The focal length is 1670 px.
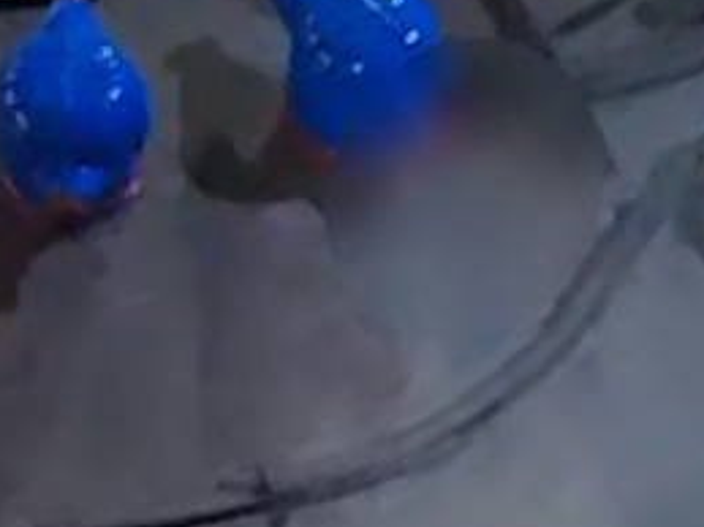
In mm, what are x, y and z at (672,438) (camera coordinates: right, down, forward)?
(161, 89, 868)

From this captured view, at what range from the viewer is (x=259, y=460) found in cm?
83.8

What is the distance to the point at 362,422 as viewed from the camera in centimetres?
84.7

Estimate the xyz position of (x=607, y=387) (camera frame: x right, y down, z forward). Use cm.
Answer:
(13.1, 6.5, 88.4)

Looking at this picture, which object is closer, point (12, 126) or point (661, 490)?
point (661, 490)

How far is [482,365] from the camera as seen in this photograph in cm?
88.1

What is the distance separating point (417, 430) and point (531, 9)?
0.325m

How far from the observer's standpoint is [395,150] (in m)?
0.979

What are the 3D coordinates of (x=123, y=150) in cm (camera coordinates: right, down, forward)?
(-13.1, -6.5, 95.1)

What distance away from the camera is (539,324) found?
0.900 metres

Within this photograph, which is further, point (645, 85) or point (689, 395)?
point (645, 85)

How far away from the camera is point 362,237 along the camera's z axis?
0.961 metres

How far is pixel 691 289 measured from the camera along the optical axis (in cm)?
91.3

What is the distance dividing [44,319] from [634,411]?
12.66 inches

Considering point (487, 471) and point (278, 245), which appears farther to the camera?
point (278, 245)

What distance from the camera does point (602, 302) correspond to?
0.908 m

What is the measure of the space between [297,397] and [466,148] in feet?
0.693

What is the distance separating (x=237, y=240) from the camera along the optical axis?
100.7cm

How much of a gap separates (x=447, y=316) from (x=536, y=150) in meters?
0.129

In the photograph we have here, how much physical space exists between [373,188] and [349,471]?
0.679 ft

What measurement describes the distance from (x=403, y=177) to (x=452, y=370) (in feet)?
0.466
